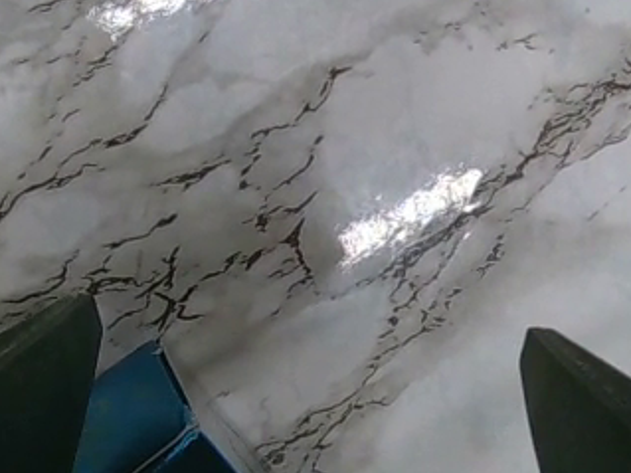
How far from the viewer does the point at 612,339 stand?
22.4 centimetres

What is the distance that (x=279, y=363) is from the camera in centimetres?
18.8

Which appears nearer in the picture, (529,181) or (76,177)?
(76,177)

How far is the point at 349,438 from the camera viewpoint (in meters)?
0.199

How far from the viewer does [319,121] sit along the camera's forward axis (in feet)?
0.590

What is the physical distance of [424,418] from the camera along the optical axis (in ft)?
0.675

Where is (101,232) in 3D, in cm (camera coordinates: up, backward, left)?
(0.1, -16.8, 4.6)

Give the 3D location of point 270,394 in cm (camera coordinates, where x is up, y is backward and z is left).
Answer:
(-3.9, -18.9, 1.1)

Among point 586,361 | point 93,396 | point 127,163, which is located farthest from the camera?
point 127,163

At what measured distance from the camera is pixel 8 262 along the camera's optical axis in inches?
6.40

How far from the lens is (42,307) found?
16.7 centimetres

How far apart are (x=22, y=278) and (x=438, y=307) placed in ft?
0.330

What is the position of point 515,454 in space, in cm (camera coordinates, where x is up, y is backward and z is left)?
(-6.2, -21.9, -5.7)

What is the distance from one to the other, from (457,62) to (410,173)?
29 millimetres

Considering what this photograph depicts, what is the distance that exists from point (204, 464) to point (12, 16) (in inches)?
3.69

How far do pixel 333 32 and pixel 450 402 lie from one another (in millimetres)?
102

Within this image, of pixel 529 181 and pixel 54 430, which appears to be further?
pixel 529 181

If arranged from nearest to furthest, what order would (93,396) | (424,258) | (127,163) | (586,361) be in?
(586,361) < (93,396) < (127,163) < (424,258)

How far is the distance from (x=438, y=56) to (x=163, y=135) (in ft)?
0.225

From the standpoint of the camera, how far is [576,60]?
20.1cm

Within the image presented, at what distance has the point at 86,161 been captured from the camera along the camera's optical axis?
16.4 cm

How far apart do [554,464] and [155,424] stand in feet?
0.238

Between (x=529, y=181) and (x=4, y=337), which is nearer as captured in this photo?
(x=4, y=337)
